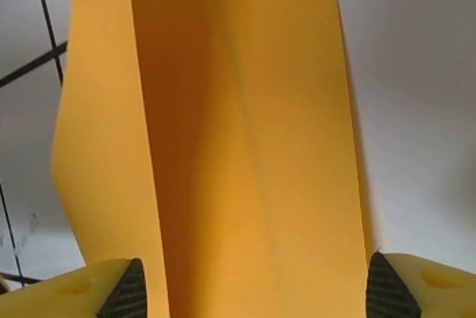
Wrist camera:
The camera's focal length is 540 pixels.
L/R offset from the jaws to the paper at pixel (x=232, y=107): 0.6 centimetres left.
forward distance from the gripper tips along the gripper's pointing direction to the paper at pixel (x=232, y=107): 5.8 centimetres.
